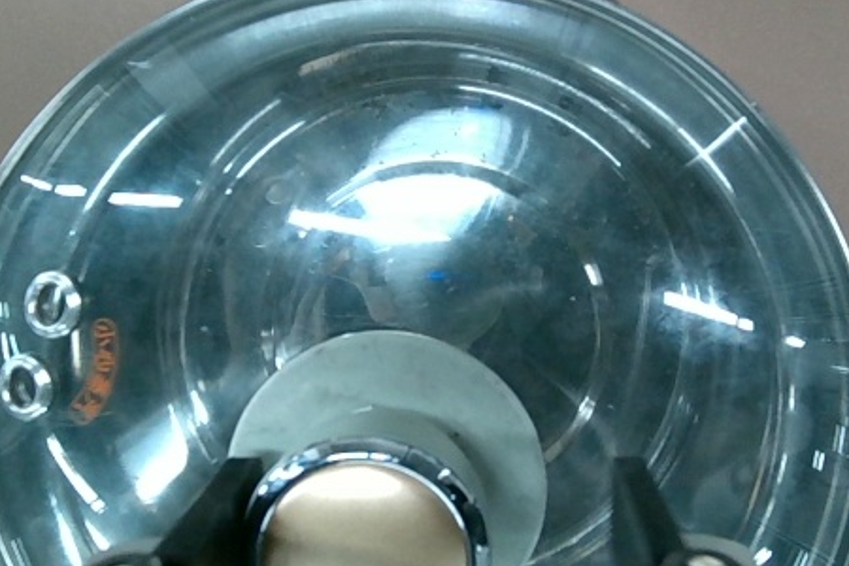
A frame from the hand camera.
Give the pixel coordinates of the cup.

I'd need a view that shows the cup, and this one doesn't.

